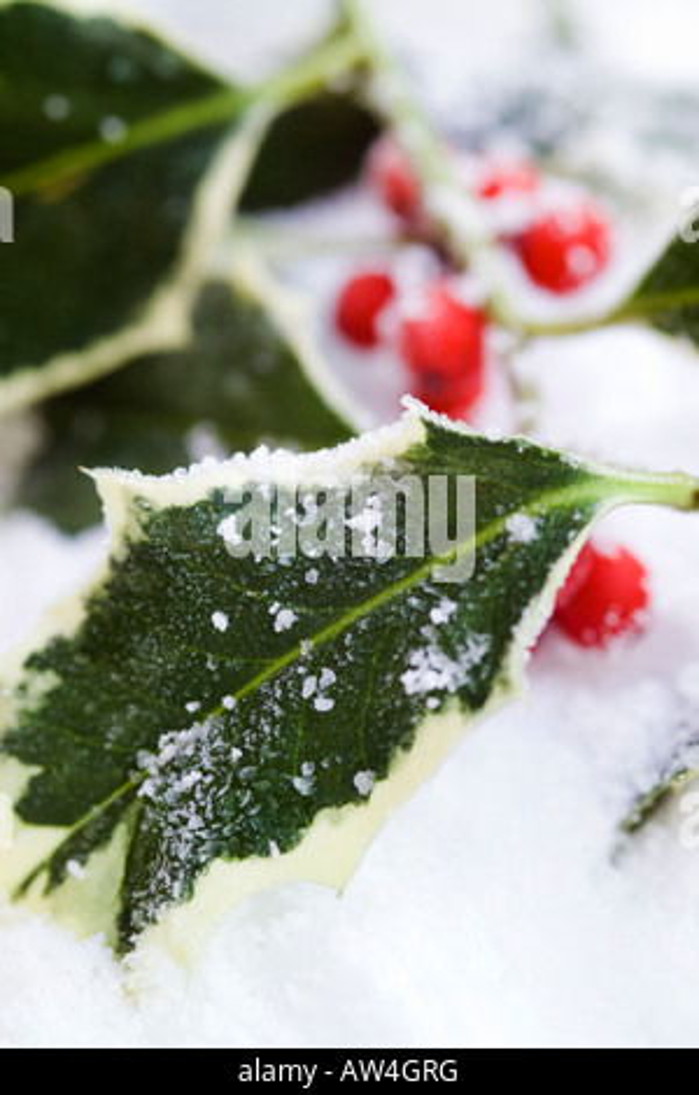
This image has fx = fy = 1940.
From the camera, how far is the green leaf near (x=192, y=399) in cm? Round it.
19 cm
